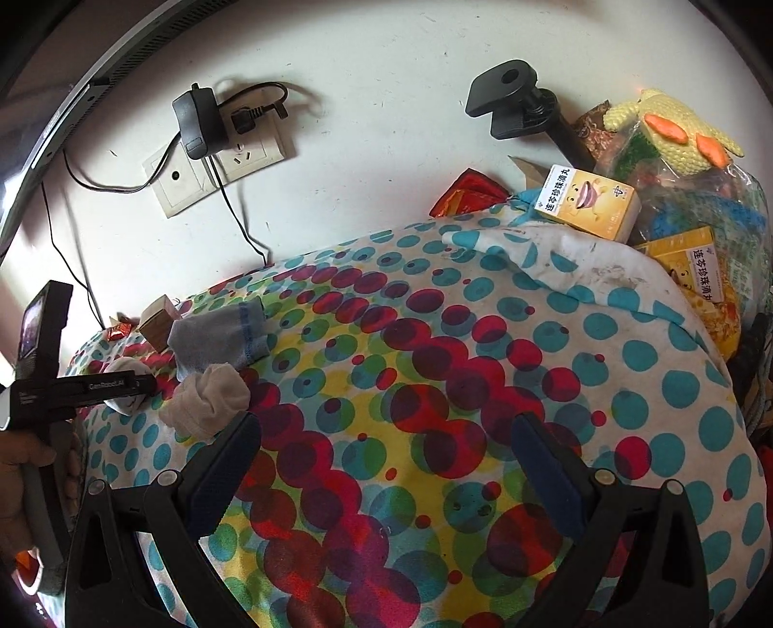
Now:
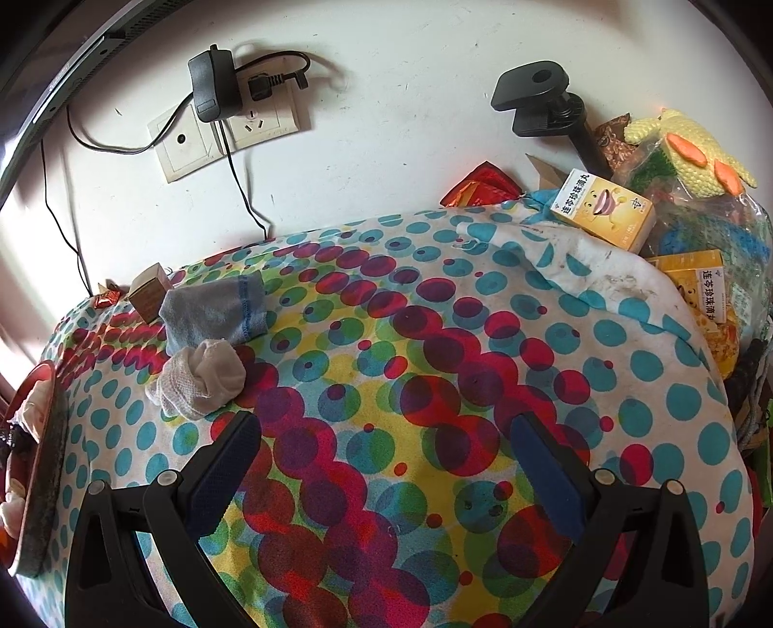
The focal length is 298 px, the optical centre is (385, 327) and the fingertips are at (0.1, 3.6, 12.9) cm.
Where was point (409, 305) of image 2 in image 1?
[399, 318]
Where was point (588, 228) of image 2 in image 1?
[572, 223]
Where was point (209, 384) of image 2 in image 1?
[216, 405]
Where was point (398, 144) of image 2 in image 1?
[381, 161]
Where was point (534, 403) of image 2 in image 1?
[522, 403]
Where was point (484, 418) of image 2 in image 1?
[472, 421]
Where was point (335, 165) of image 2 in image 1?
[323, 188]
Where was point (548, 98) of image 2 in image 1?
[518, 97]
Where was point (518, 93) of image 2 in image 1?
[490, 97]
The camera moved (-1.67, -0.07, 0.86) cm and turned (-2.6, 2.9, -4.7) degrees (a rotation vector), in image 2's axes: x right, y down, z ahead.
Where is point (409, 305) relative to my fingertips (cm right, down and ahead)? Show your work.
In image 1: (399, 318)
Lens distortion: small
Without the rotation = (399, 318) rotated by (2.6, -2.9, 4.7) degrees = (385, 305)
Parallax in x = 385 - 409 = -24 px
Pixels from centre = 385 - 385 = 0 px
Depth = (focal length × move right - pixels from centre × move ahead) / parallax = (298 × (-1.67) - 0 × 0.86) / (-24) = (-497.66 - 0) / (-24) = -497.66 / (-24) = 20.7 cm
Right of the camera = (x - centre x) × depth / focal length = (409 - 385) × 20.7 / 298 = 1.7 cm
Down from the camera = (y - centre y) × depth / focal length = (305 - 327) × 20.7 / 298 = -1.5 cm
From the fingertips = (right, down, depth) - fingertips = (1.7, -1.5, 20.7) - (0.1, 3.6, 12.9) = (1.6, -5.1, 7.8) cm
Between the fingers? no
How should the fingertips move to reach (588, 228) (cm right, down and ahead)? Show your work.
In image 1: (572, 223)
Lens distortion: too large to triangulate
Estimated depth ≈ 19.1 cm
Right of the camera ≈ 16.5 cm
Down from the camera ≈ -8.1 cm
From the fingertips = (right, down, depth) - fingertips = (16.5, -8.1, 19.1) - (0.1, 3.6, 12.9) = (16.4, -11.7, 6.2) cm
Between the fingers? no
